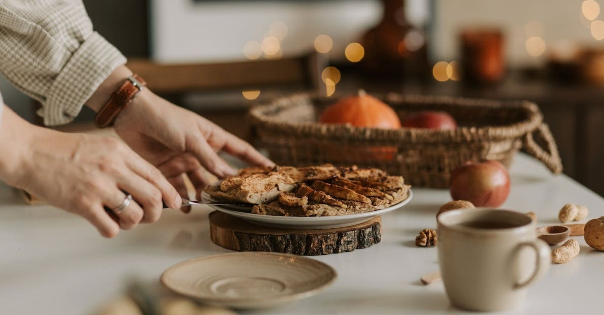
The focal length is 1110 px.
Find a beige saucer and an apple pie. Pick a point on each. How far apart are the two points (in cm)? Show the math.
Beige saucer: at (249, 279), depth ≈ 110.4 cm
Apple pie: at (312, 190), depth ≈ 124.4 cm
Gap in the image plane ≈ 10.5 cm
Depth gap = 124.4 − 110.4 = 14.0 cm
Straight-line distance = √(gap in the image plane² + depth gap²) = √(10.5² + 14.0²) = 17.5 cm
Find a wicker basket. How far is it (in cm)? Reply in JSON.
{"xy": [407, 143], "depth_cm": 149.6}
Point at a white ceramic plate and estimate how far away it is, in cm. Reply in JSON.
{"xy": [309, 220], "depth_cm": 120.1}
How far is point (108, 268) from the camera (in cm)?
119.3
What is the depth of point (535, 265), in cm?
103.5
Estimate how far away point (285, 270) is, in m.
1.116
